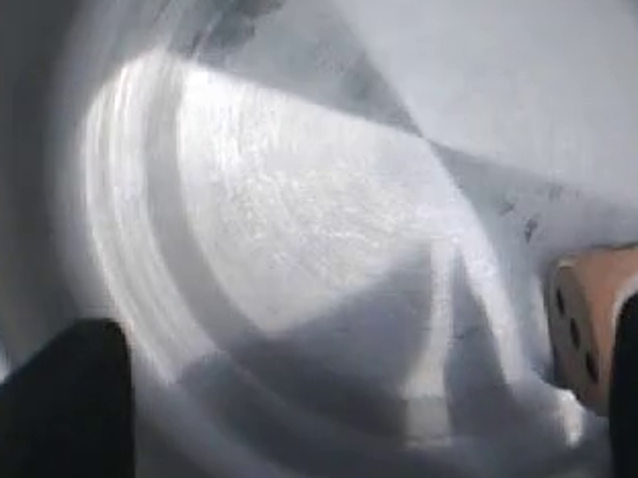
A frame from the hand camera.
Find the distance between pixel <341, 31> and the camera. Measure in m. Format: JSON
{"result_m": 0.209}
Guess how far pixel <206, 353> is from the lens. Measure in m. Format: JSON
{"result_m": 0.203}
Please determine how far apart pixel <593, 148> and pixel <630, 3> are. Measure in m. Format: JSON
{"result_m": 0.032}
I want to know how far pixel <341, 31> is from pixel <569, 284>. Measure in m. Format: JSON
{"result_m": 0.070}
